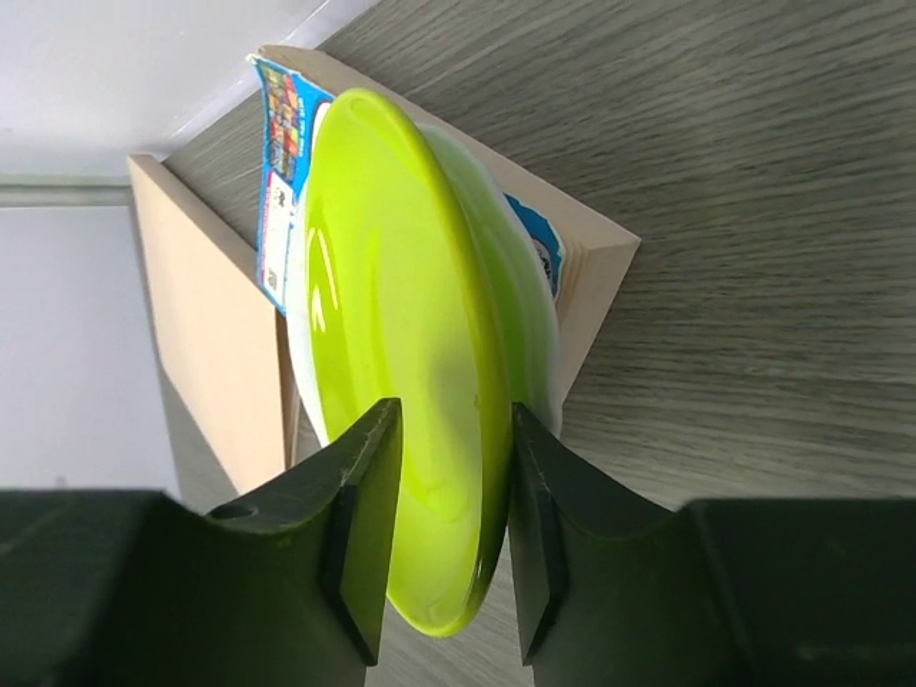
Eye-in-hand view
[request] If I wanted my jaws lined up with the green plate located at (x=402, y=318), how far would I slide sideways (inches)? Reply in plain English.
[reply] The lateral offset of the green plate located at (x=402, y=318) from the gripper fingertips is 0.6 in left.
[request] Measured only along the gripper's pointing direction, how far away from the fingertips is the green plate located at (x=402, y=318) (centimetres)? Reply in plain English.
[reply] The approach-axis offset between the TCP and the green plate located at (x=402, y=318) is 3.0 cm.
